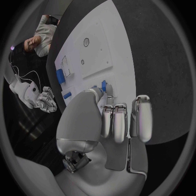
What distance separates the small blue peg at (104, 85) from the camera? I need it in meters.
The small blue peg at (104, 85) sits about 0.132 m away.
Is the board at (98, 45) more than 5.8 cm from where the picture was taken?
yep
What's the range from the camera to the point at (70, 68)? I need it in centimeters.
18.4 cm from the camera.
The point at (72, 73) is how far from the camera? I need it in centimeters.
It's roughly 19.2 cm from the lens.
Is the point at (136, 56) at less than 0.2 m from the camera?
yep
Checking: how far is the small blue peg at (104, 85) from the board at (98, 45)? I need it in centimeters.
I'd say 8.6 cm.
